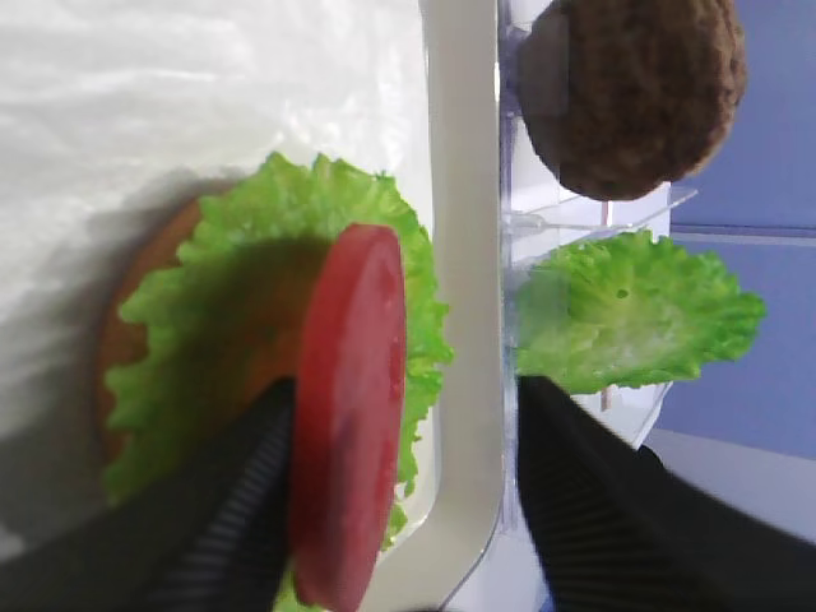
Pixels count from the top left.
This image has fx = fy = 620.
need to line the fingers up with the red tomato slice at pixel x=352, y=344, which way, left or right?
left
